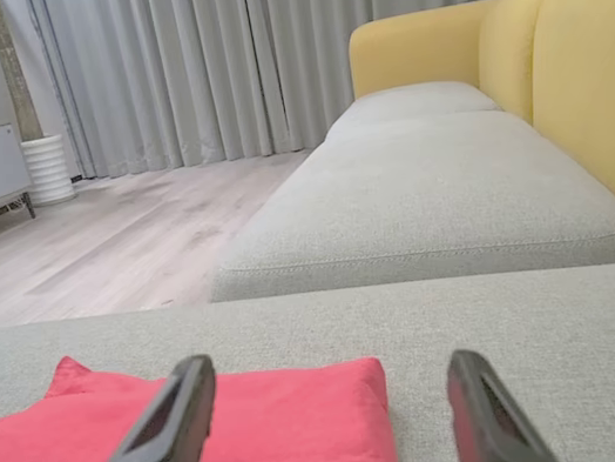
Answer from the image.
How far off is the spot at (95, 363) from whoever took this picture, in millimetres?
411 millimetres

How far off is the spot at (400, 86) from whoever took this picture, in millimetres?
2840 millimetres

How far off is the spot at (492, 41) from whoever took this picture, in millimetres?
2142 millimetres

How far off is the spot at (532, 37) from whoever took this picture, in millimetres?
1561 millimetres

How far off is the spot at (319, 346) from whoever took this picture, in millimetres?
375 millimetres

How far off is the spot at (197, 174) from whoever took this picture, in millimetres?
3467 millimetres

